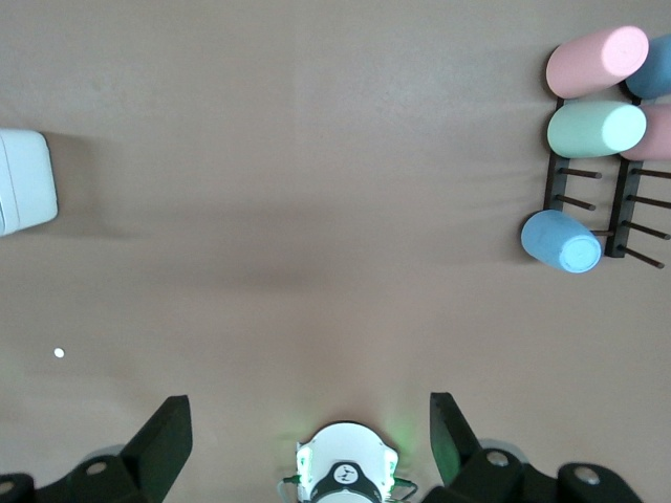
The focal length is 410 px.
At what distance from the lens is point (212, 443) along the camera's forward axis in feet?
2.607

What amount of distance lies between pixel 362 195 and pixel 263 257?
0.629ft

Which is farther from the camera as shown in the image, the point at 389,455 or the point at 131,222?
the point at 389,455

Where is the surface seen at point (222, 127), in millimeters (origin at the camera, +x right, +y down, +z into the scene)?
(-175, -191, 614)

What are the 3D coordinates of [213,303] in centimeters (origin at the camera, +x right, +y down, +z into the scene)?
(-21.6, 8.7, 70.3)

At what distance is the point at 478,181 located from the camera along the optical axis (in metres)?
0.624

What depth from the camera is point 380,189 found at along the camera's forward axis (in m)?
0.633

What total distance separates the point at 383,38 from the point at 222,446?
780mm

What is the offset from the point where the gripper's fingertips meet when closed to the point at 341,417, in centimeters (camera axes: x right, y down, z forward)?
(1.7, 25.1, 59.9)

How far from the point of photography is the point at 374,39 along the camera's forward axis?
571mm

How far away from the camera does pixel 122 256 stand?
0.684m

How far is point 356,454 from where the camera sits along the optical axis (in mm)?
702

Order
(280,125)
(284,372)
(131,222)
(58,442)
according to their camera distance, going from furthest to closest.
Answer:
(58,442), (284,372), (131,222), (280,125)

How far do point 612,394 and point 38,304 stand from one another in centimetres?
104.3

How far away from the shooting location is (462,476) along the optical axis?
9.9cm

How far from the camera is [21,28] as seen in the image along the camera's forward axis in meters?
0.583

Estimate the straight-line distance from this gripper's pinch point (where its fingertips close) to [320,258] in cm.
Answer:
51.0

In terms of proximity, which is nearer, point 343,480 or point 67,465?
point 343,480

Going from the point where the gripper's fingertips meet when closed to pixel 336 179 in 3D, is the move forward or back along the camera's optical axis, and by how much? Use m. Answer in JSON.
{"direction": "forward", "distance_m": 0.467}

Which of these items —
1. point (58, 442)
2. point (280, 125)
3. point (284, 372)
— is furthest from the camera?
point (58, 442)

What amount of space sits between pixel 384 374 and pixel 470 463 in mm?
649

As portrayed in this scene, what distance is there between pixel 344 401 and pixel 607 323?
477mm

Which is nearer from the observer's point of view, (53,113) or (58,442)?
(53,113)

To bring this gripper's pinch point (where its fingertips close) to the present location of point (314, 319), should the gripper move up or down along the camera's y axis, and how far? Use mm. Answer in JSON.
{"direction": "down", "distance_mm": 55}

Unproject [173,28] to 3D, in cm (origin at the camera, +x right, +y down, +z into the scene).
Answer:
(-23.6, -32.1, 57.6)

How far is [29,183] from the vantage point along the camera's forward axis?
58.6 centimetres

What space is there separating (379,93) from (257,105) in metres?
0.181
